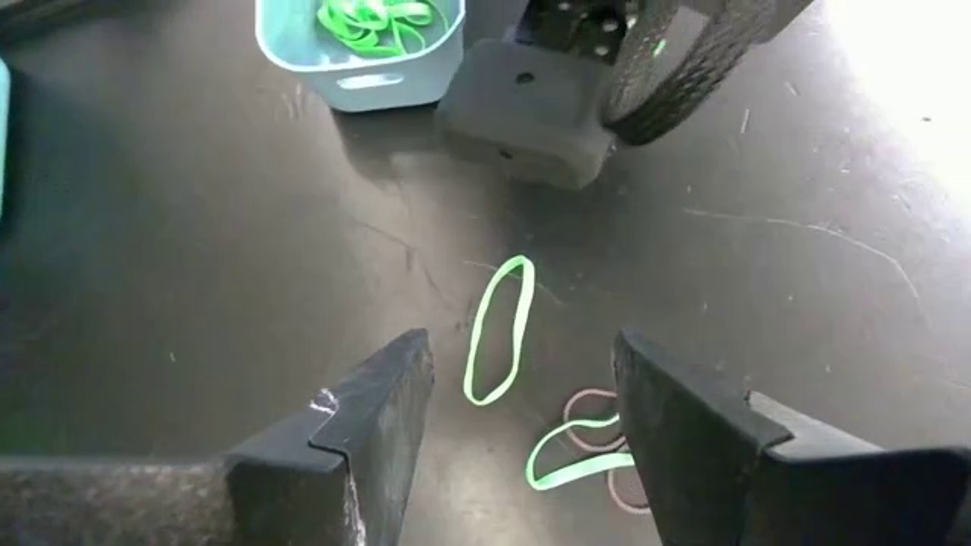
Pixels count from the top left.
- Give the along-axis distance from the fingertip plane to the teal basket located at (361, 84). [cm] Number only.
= 17.4
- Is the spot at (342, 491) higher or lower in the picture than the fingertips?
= lower
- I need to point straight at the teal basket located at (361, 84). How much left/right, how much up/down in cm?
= left: 7.4, then up: 5.7
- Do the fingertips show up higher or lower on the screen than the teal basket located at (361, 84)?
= lower
